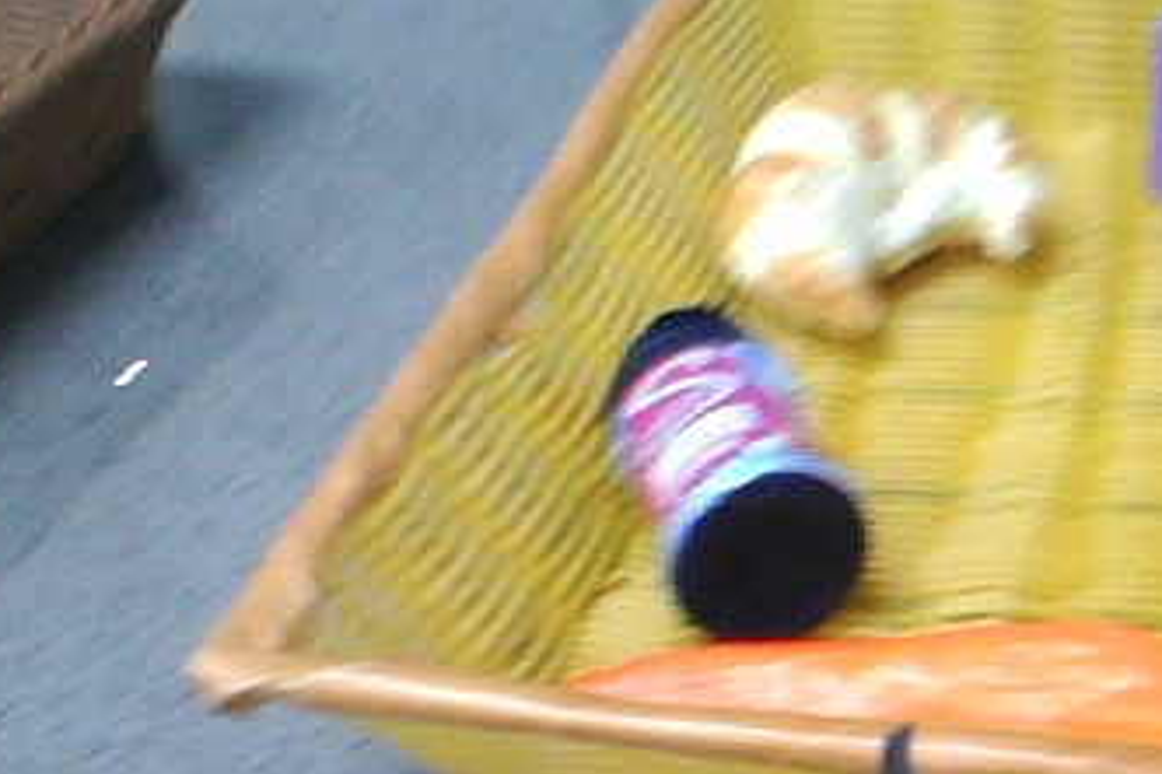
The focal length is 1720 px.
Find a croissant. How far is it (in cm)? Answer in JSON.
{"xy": [859, 180], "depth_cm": 50.2}
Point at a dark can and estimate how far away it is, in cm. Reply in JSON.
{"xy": [757, 516], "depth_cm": 37.4}
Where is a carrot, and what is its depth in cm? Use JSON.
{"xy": [1107, 681], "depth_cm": 33.0}
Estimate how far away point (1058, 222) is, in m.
0.554
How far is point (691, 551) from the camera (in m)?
0.373
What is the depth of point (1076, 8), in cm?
58.8
